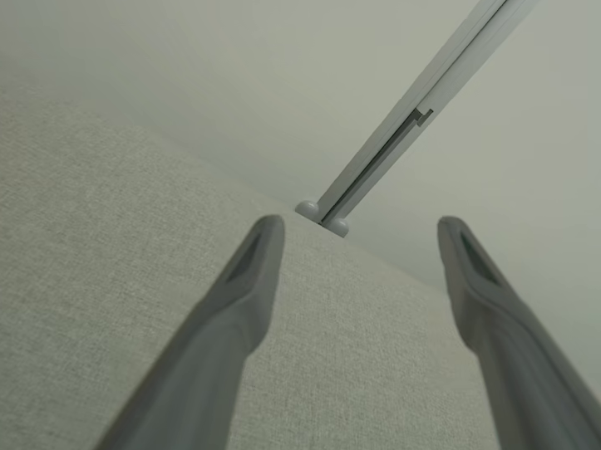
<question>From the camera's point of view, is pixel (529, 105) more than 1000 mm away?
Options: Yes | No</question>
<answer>No</answer>
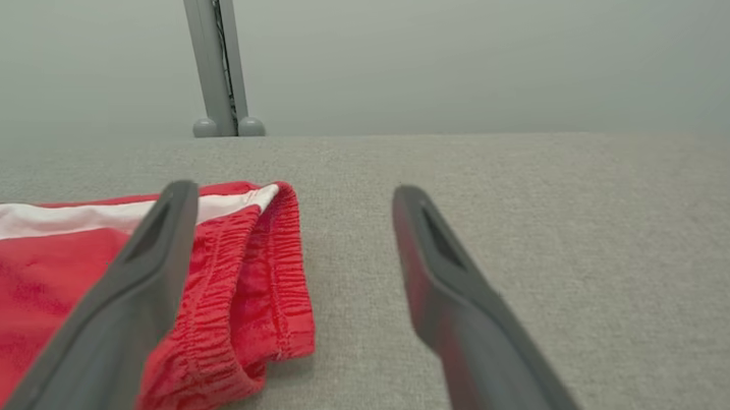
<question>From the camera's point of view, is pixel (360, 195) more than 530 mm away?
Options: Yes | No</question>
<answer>No</answer>
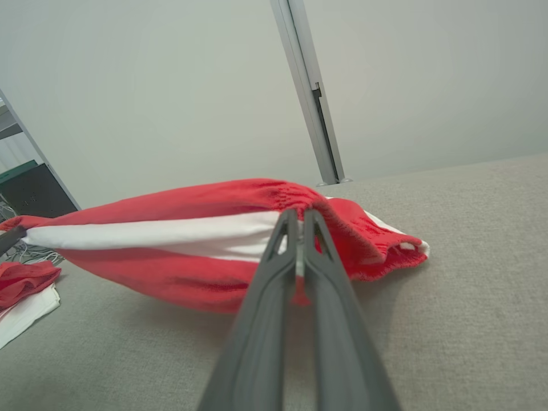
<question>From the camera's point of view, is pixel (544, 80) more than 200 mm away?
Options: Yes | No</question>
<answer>Yes</answer>
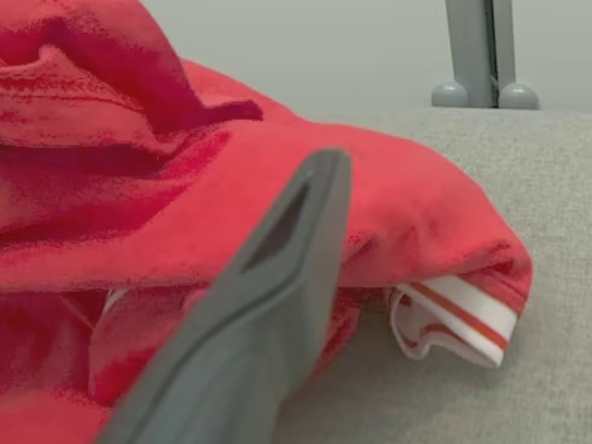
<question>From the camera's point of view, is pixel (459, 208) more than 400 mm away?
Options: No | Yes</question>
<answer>No</answer>
